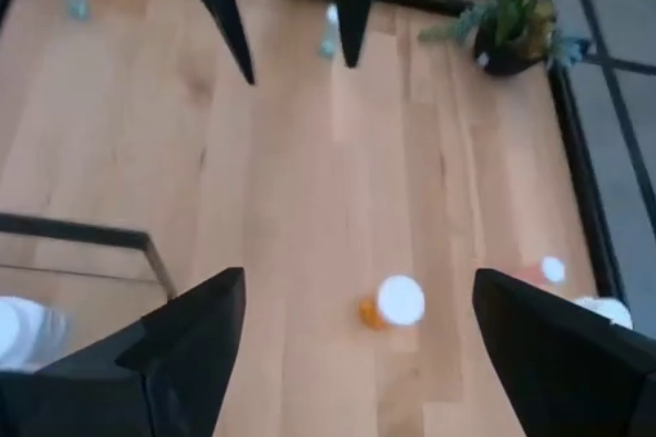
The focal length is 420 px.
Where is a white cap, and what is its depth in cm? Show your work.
Position in the image: (400, 301)
Edges: (400, 275), (400, 325)
Size in the image = 325 - 275 = 50 px
Physical size ≈ 4.5 cm
Distance = focal length * physical size / size in the image = 420 * 4.5 / 50 = 37.8 cm
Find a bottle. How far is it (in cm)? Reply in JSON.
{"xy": [5, 332], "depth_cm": 24.7}
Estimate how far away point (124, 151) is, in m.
0.439
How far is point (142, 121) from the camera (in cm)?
45.6
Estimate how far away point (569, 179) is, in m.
0.560
